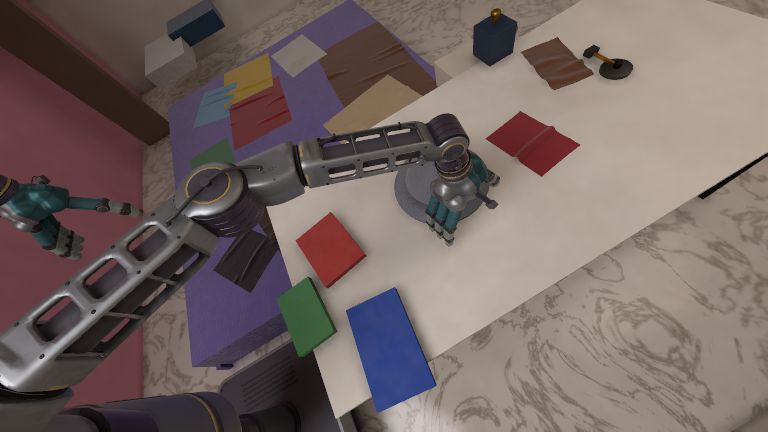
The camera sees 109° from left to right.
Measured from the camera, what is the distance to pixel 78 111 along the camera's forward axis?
2491mm

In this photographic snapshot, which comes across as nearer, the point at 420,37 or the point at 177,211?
the point at 177,211

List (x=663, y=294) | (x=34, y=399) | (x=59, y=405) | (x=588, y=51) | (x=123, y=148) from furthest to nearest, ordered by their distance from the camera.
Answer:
1. (x=123, y=148)
2. (x=663, y=294)
3. (x=588, y=51)
4. (x=59, y=405)
5. (x=34, y=399)

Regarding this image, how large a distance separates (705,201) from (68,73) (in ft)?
14.754

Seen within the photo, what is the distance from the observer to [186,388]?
5.454ft

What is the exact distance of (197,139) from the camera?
2.356 metres

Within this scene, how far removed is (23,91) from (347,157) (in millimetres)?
3249

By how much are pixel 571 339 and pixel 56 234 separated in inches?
80.08

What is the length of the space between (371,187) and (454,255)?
414 mm

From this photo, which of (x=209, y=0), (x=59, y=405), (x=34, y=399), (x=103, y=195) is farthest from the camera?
(x=209, y=0)

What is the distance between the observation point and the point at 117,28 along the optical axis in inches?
120.65

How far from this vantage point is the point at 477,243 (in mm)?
871

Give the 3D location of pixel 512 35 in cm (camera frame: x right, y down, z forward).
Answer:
(52.7, -74.0, 113.0)

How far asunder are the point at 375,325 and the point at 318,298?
0.213 meters

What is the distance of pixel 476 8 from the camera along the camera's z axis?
2590 mm

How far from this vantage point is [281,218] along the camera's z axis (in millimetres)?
1124

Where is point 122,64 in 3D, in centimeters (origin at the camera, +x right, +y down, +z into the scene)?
(-313.0, -181.3, 330.1)

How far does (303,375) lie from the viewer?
4.113 feet

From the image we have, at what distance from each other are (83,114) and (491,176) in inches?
142.14

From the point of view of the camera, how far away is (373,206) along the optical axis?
3.393 feet

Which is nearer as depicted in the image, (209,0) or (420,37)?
(420,37)

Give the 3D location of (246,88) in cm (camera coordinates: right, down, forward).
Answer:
(-125.1, -116.0, 250.9)

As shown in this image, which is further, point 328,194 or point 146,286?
point 328,194
